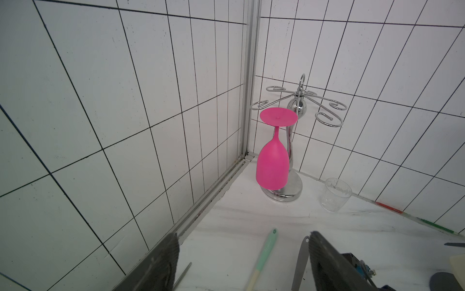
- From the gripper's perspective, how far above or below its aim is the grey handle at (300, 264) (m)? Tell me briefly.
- About 0.30m down.
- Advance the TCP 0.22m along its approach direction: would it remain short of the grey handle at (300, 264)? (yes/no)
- no
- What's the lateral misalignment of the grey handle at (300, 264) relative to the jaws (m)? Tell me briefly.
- Best guess: 0.14m right.
